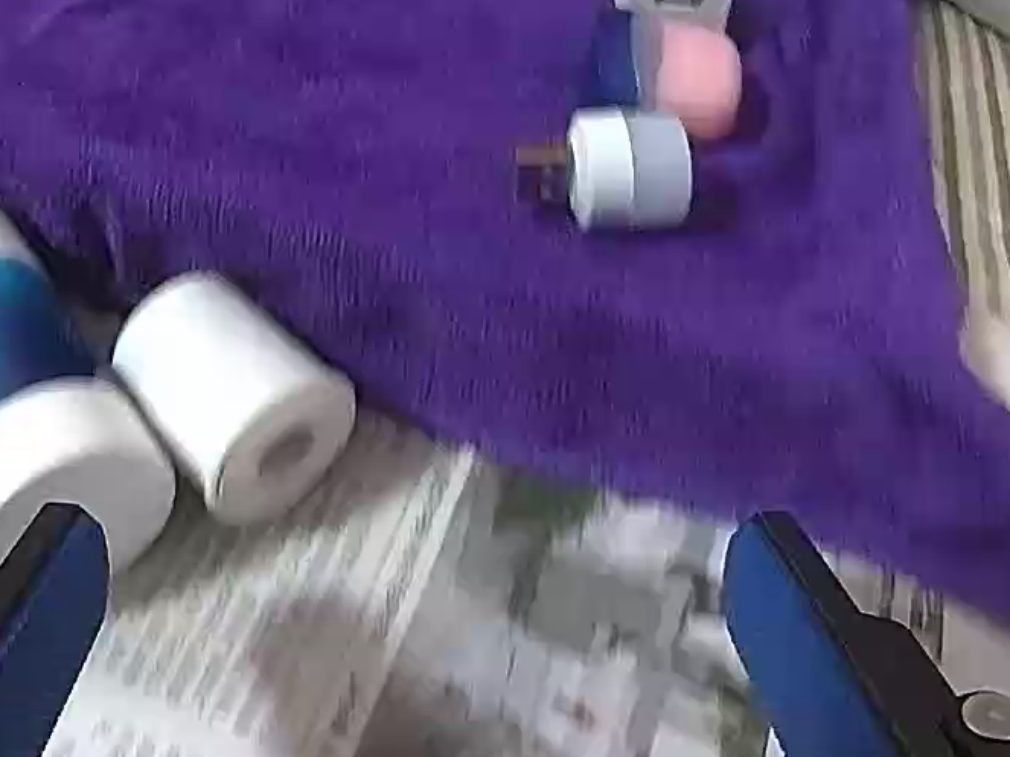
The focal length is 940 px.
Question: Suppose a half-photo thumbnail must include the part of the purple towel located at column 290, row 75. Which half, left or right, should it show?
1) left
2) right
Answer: 1

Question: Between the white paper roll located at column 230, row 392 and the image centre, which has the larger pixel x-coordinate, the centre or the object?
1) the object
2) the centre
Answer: 2

